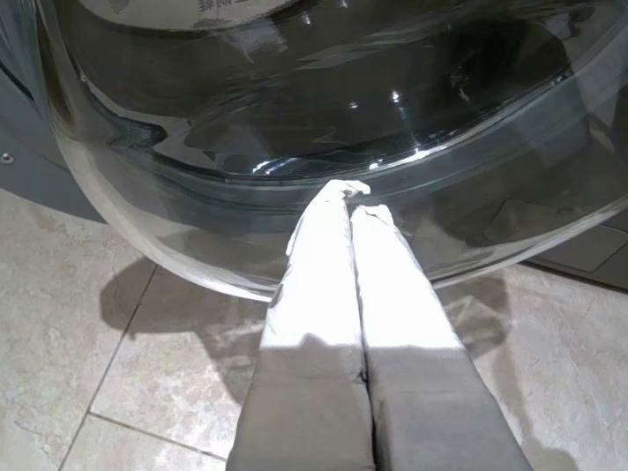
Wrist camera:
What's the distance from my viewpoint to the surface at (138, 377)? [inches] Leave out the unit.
28.3
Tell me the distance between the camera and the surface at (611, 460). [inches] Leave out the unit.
27.3
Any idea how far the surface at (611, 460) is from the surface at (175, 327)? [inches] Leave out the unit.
22.6
